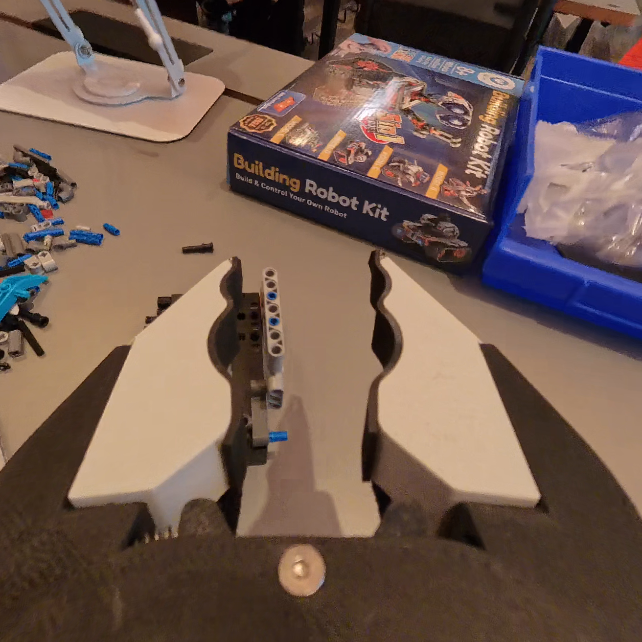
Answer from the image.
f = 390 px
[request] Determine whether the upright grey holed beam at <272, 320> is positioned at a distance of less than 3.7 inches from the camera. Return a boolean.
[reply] false
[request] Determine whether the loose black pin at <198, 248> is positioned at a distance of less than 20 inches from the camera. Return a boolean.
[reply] true
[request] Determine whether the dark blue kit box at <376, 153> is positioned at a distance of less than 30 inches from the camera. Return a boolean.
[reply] true
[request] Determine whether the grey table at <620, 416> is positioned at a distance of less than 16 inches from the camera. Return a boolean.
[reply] true
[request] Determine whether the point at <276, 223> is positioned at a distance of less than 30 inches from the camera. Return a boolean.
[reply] true
